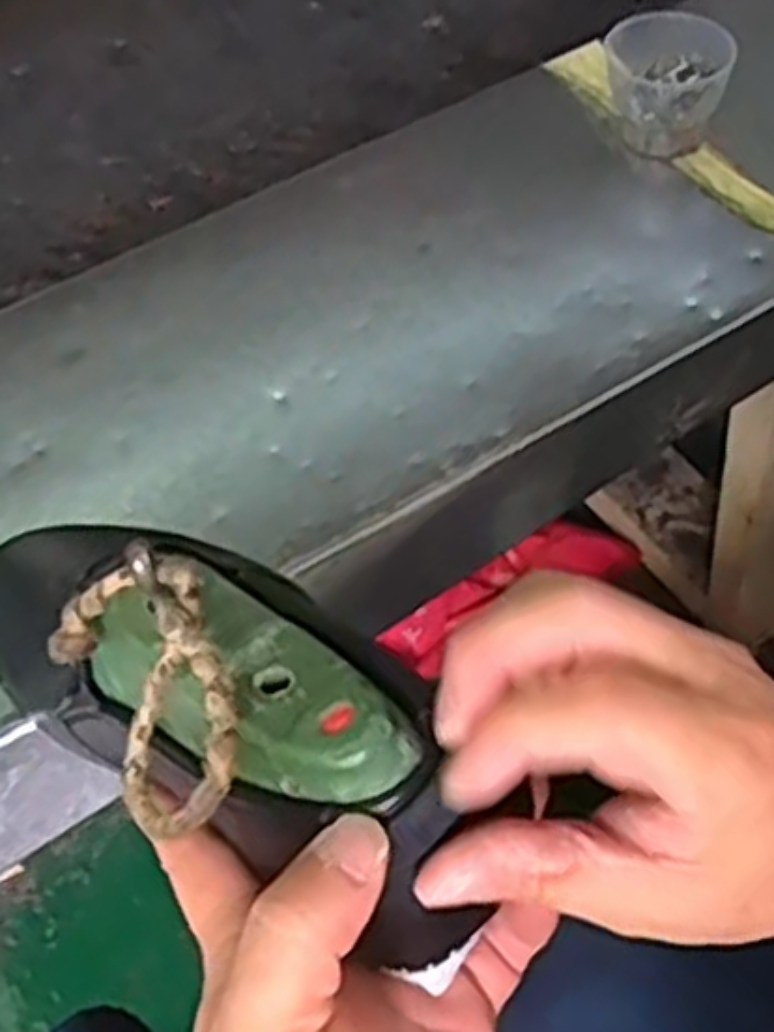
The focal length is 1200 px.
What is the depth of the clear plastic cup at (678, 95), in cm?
59.8
